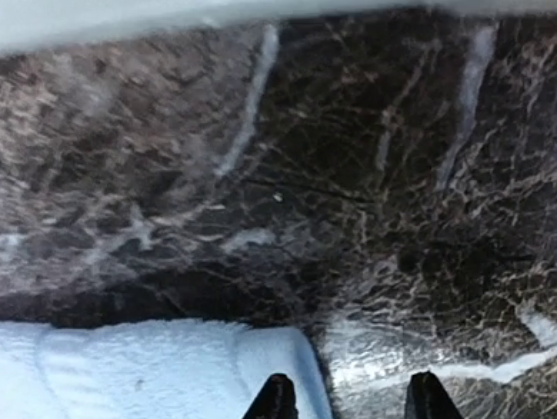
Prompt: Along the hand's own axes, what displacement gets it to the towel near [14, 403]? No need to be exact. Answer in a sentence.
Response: The move is 12 centimeters left, 5 centimeters down and 1 centimeter forward.

